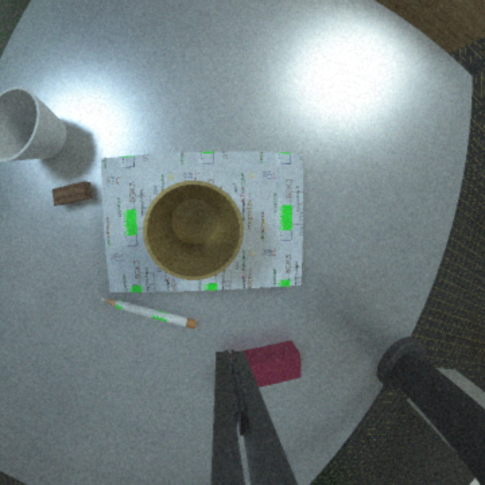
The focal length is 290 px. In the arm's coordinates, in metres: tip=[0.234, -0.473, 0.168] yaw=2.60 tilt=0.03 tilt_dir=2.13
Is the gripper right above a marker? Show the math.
Marker: pixel (152, 313)
Going straight down, the gripper lands at: (210, 263)
Gap right in the picture ~ -0.067 m
Gap up in the picture ~ -0.061 m
Picture right, in the arm's axes = (cos(yaw), sin(yaw)) = (cos(2.60), sin(2.60)) = (-0.857, 0.516)
Picture up, in the arm's axes = (-sin(yaw), cos(yaw)) = (-0.516, -0.857)
Move = gap right * picture right + gap up * picture up = -0.067 * (-0.857, 0.516) + (-0.061) * (-0.516, -0.857) = (0.089, 0.018) m
New position = tip + move = (0.234, -0.473) + (0.089, 0.018) = (0.323, -0.455) m
Length of the move = sqrt(0.089**2 + 0.018**2) = 0.091 m
Lined up (within 0.02 m)? 0.091 >= 0.02, so no
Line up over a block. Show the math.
Block: pixel (275, 363)
Going straight down, the gripper lands at: (210, 263)
Gap right in the picture ~ 0.074 m
Gap up in the picture ~ -0.119 m
Picture right, in the arm's axes = (cos(yaw), sin(yaw)) = (cos(2.60), sin(2.60)) = (-0.857, 0.516)
Picture up, in the arm's axes = (-sin(yaw), cos(yaw)) = (-0.516, -0.857)
Move = gap right * picture right + gap up * picture up = 0.074 * (-0.857, 0.516) + (-0.119) * (-0.516, -0.857) = (-0.002, 0.140) m
New position = tip + move = (0.234, -0.473) + (-0.002, 0.140) = (0.232, -0.333) m
Length of the move = sqrt((-0.002)**2 + 0.140**2) = 0.140 m
Lined up already (within 0.02 m)? 0.140 >= 0.02, so no
